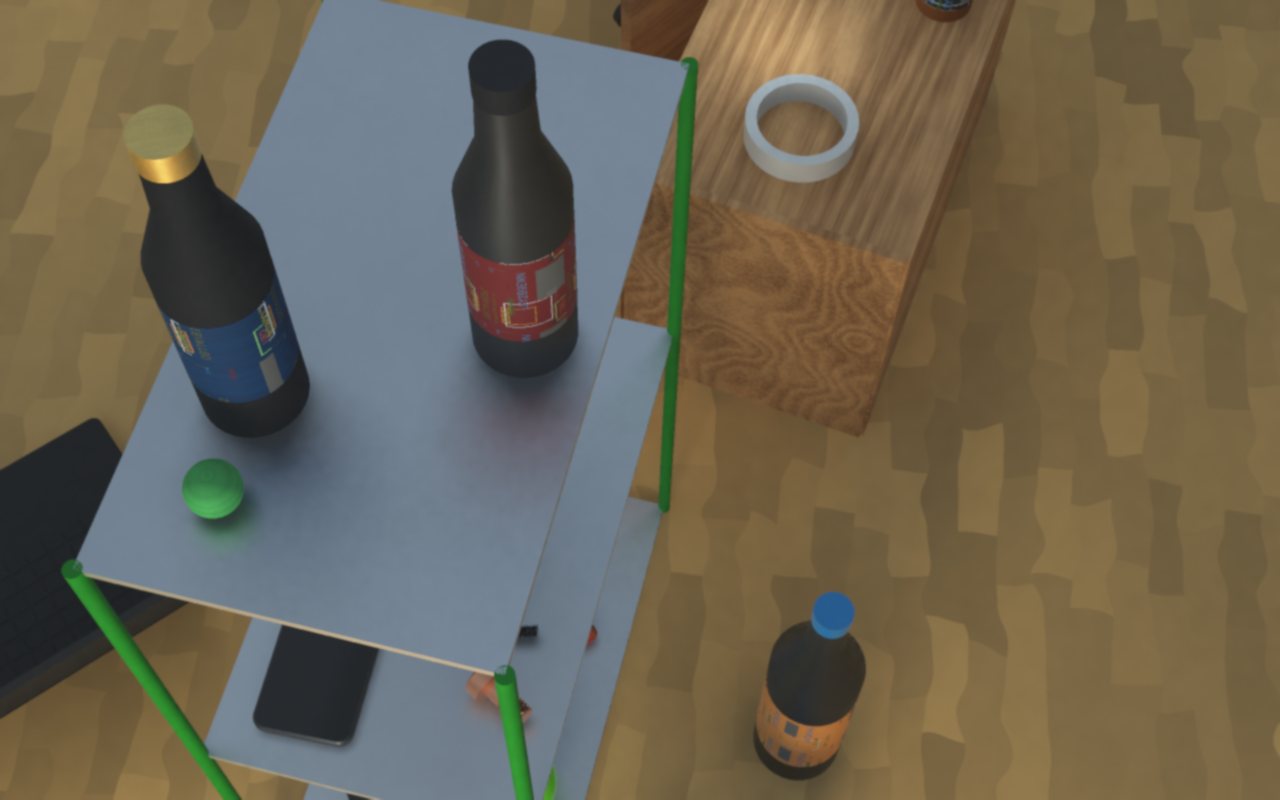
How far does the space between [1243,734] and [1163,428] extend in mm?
307

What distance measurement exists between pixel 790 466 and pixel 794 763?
1.013 ft

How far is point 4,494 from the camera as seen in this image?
1.621m

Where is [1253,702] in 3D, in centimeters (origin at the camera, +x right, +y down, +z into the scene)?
(54.8, 27.0, 155.1)

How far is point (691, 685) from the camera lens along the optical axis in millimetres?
1552

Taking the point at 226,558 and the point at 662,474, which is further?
the point at 662,474

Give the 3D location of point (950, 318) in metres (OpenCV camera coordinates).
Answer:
(0.311, -0.082, 1.740)

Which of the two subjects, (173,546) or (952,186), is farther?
(952,186)

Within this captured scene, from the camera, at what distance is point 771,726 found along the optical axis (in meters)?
1.430

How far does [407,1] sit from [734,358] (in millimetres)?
609

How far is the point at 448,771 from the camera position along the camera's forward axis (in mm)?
1181

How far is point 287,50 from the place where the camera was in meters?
1.894

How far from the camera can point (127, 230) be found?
5.834 feet

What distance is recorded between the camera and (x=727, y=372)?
1.662 meters

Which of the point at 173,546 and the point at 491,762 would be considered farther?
the point at 491,762

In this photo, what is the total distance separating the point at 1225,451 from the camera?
1.672 m

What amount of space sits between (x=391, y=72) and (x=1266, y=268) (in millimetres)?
1065
